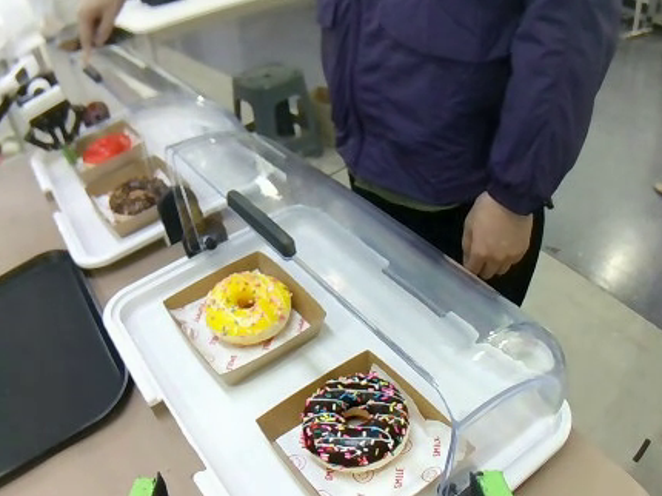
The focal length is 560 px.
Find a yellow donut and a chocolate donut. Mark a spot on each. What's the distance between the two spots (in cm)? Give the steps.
Yellow donut: pixel (250, 305), depth ≈ 60.3 cm
Chocolate donut: pixel (136, 194), depth ≈ 77.1 cm
Difference in the image plane ≈ 26.7 cm
Depth difference = 77.1 − 60.3 = 16.8 cm
Straight-line distance = √(difference in the image plane² + depth difference²) = √(26.7² + 16.8²) = 31.5 cm
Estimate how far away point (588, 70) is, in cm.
51.2
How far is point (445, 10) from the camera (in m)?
0.556
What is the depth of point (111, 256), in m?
0.684
